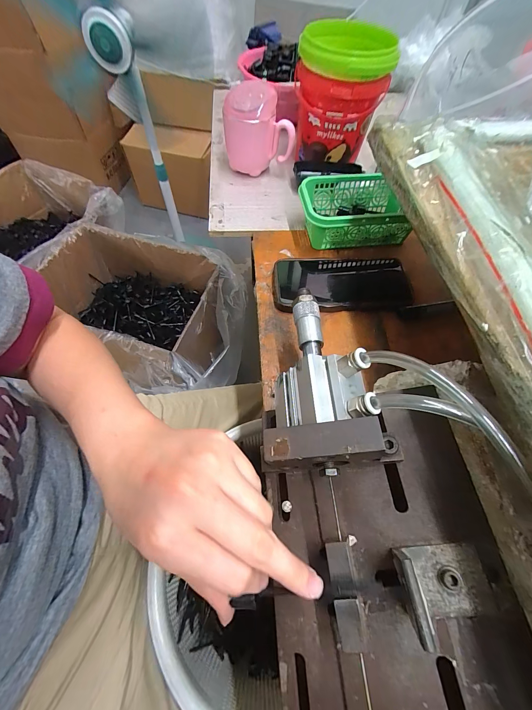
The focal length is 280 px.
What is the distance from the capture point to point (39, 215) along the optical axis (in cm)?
105.6

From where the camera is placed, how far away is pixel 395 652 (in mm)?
168

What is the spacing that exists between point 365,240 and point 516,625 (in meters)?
0.383

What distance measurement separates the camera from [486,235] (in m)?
0.185

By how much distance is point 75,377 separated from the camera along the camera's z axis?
22.8 centimetres

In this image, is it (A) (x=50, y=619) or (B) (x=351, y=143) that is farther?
(B) (x=351, y=143)

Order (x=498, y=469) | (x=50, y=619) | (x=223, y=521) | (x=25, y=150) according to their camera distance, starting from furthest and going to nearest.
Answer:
(x=25, y=150) > (x=50, y=619) > (x=498, y=469) > (x=223, y=521)

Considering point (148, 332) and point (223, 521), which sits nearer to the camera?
point (223, 521)

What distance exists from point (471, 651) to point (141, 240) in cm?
90.6

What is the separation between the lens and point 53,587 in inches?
9.65

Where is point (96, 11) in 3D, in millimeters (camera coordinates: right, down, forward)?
(-372, -755, 620)

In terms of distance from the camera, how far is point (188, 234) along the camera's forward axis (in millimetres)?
1510

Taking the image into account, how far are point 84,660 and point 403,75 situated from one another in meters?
1.103

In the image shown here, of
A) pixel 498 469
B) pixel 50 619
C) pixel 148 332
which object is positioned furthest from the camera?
pixel 148 332

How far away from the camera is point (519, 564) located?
0.182 metres

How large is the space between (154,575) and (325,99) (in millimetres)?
676

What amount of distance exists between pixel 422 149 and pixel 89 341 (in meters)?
0.352

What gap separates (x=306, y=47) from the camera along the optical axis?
379mm

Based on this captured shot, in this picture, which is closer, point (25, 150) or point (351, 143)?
point (351, 143)

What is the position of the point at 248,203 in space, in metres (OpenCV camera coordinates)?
(-0.028, -0.236, 0.440)

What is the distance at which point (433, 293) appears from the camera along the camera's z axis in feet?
1.212

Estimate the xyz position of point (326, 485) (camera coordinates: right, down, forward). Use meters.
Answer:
(0.047, 0.101, 0.219)

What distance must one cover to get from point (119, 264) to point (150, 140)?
0.423 meters
